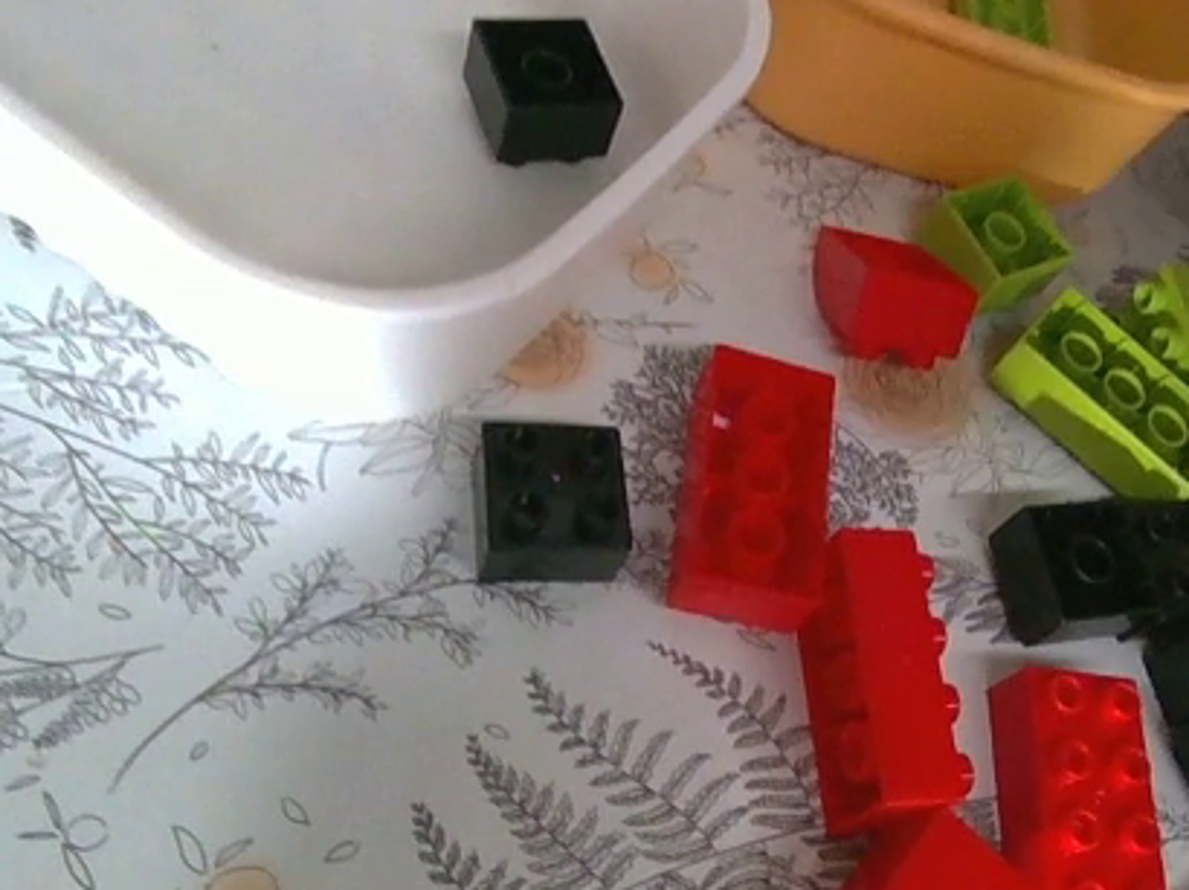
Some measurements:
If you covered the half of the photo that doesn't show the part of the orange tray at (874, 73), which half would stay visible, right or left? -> right
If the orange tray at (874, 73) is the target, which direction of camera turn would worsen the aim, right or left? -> left
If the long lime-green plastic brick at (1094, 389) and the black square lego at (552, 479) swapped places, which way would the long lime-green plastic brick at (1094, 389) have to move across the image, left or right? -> left
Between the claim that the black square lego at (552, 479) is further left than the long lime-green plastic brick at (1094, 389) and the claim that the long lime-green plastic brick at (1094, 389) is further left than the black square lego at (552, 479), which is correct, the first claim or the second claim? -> the first claim
